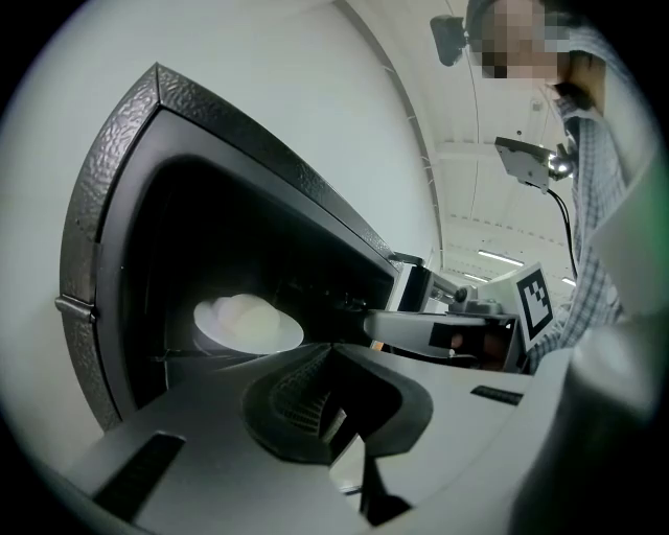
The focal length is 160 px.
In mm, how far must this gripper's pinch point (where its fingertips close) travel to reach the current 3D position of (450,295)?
281

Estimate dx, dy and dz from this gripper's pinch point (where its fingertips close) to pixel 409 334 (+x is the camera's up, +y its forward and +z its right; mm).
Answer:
(-2, 6, 53)

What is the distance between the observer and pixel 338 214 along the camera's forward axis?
120mm

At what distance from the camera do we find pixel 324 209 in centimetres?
10.9

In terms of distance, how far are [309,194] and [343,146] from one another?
81.4cm

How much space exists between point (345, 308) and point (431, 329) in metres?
0.210

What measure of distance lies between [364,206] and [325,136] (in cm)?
44.9

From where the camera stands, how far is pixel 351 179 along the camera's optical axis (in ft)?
2.557

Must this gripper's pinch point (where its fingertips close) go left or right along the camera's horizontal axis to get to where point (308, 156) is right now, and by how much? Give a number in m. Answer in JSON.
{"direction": "left", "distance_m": 0.116}

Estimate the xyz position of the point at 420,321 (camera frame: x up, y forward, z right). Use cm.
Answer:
(-4.3, 11.2, 6.8)

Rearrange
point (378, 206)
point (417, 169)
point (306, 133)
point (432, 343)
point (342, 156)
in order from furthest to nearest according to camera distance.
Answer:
1. point (417, 169)
2. point (378, 206)
3. point (342, 156)
4. point (306, 133)
5. point (432, 343)

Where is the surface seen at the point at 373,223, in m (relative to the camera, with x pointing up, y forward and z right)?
(0.301, 1.029, 0.261)

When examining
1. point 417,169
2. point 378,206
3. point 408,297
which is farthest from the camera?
point 417,169

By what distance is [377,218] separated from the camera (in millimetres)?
1059

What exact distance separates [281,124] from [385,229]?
958 mm

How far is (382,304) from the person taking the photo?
284 mm

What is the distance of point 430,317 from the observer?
0.365ft

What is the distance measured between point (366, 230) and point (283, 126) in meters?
0.608

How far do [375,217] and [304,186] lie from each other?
1.032m

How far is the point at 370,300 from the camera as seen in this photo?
293 mm

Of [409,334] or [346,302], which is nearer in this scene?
[409,334]

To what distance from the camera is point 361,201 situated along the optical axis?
87.9 cm

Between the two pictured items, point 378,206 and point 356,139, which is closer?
point 356,139

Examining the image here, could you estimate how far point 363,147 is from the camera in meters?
0.790

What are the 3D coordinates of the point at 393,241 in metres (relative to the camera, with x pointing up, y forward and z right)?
(0.226, 1.335, 0.517)

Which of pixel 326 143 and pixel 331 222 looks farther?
pixel 326 143
